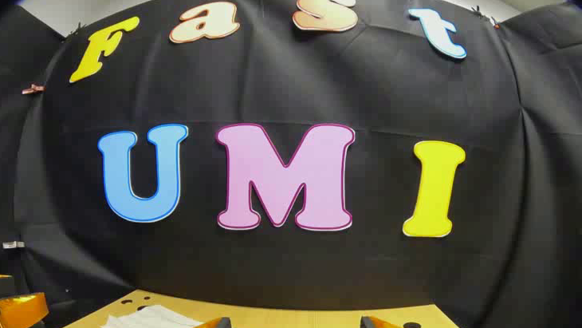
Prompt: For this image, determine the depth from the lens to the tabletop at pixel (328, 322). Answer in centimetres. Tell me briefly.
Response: The tabletop at pixel (328, 322) sits 58.3 centimetres from the camera.

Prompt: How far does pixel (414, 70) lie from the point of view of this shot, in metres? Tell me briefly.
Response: The range from the camera to pixel (414, 70) is 0.654 metres.

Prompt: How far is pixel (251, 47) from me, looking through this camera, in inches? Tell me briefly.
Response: The z-distance from the camera to pixel (251, 47) is 26.5 inches.

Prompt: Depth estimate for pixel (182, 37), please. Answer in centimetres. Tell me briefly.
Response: Pixel (182, 37) is at a depth of 69.1 centimetres.

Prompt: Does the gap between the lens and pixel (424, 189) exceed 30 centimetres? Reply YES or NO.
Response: YES

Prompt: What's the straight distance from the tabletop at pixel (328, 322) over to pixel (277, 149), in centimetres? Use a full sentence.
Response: The estimated distance from pixel (277, 149) to the tabletop at pixel (328, 322) is 56.8 centimetres.

